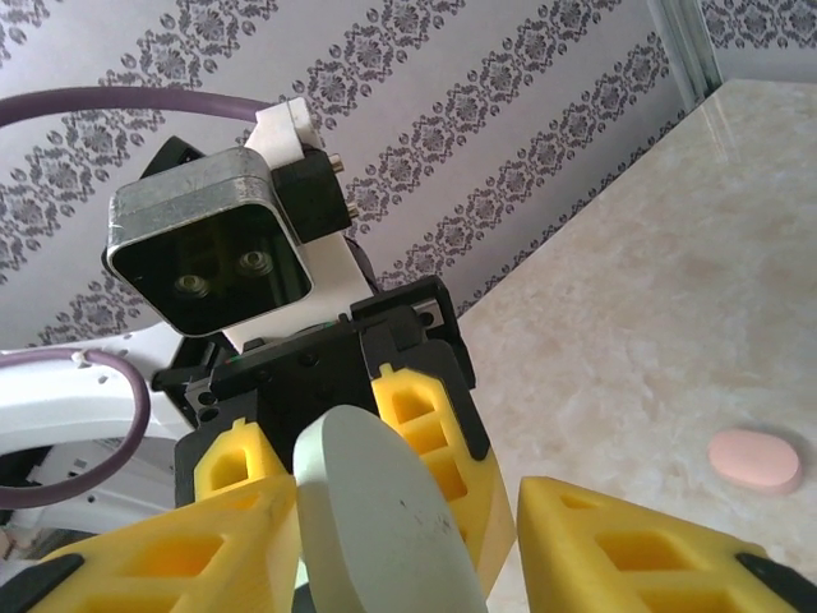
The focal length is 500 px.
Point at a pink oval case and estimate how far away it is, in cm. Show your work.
Location: (757, 460)
Edges: (748, 488), (762, 432)
Span in pixels = √((762 − 748)² + (488 − 432)²) = 58 px
Physical span ≈ 4.3 cm
Distance from the camera = focal length × physical span / span in pixels = 500 × 4.3 / 58 = 37.1 cm
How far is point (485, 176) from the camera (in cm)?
72.6
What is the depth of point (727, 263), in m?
0.52
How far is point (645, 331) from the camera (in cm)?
52.5
